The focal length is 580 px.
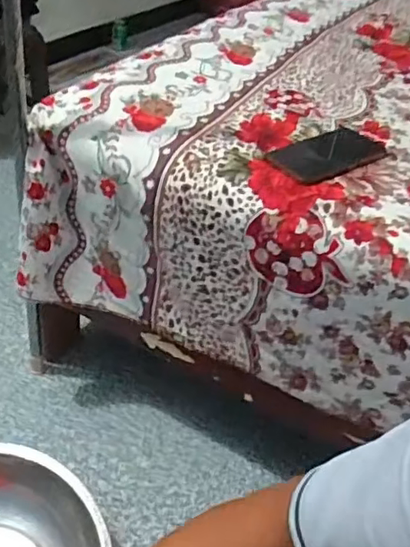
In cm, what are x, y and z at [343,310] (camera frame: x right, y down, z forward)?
(16.3, 4.4, 69.3)

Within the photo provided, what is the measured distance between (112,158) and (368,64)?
0.588 meters

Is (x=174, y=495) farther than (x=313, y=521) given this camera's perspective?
Yes

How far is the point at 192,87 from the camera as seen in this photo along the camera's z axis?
0.907m

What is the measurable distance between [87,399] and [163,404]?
137 mm

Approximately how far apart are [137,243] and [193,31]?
489 millimetres

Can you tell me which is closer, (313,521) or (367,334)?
(313,521)

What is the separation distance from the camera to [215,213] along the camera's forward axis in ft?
2.377

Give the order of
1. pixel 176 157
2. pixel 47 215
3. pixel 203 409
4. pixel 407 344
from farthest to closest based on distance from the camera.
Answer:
1. pixel 203 409
2. pixel 47 215
3. pixel 176 157
4. pixel 407 344

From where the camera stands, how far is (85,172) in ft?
2.578

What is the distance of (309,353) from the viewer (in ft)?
2.473

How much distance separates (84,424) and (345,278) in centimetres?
55.5

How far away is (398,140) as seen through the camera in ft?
2.800

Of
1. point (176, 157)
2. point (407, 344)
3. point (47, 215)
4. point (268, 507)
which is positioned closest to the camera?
point (268, 507)

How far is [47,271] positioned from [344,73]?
63.0 centimetres

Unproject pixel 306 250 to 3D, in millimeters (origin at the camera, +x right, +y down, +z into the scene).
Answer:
(120, -27, 690)

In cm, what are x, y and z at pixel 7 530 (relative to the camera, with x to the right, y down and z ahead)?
(-29.0, 37.6, 84.2)

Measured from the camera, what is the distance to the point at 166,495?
35.96 inches

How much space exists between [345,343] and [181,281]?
23.4 centimetres

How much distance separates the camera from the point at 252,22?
1178 mm

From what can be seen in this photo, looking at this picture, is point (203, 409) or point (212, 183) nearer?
point (212, 183)

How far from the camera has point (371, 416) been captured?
753mm

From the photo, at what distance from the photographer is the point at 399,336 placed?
26.46 inches
